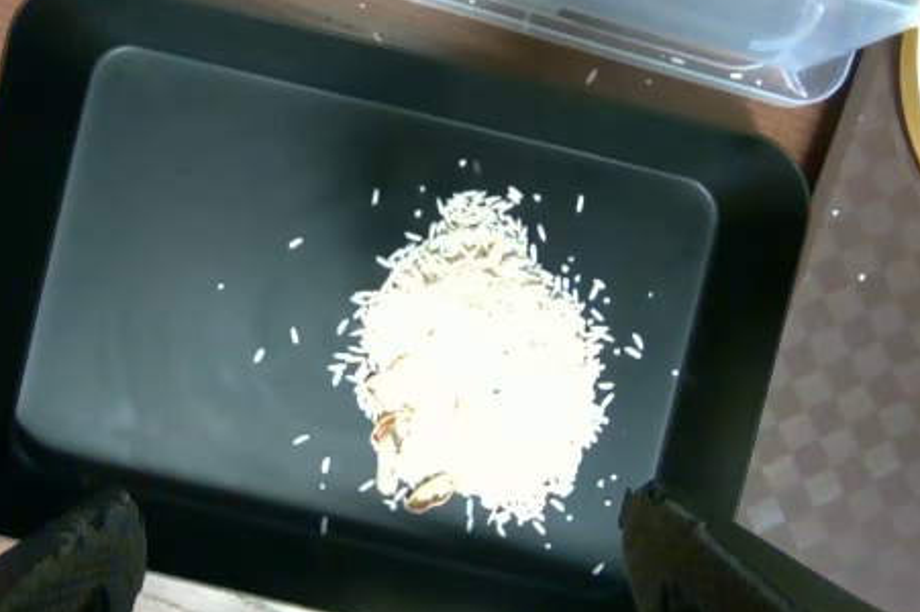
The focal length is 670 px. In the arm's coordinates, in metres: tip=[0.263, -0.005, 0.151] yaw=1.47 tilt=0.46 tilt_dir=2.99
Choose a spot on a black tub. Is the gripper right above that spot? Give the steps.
Black tub: pixel (200, 135)
Going straight down, the gripper lands at: (362, 377)
Offset right in the image ~ -0.063 m
Offset up in the image ~ 0.091 m
Image right, in the arm's axes = (cos(yaw), sin(yaw)) = (cos(1.47), sin(1.47)) = (0.101, 0.995)
Image up, in the arm's axes = (-sin(yaw), cos(yaw)) = (-0.995, 0.101)
Move = offset right * image right + offset up * image up = -0.063 * (0.101, 0.995) + 0.091 * (-0.995, 0.101) = (-0.097, -0.053) m
New position = tip + move = (0.263, -0.005) + (-0.097, -0.053) = (0.166, -0.058) m
Distance to move = sqrt((-0.097)**2 + (-0.053)**2) = 0.111 m
Lined up (within 0.02 m)? 0.111 >= 0.02, so no
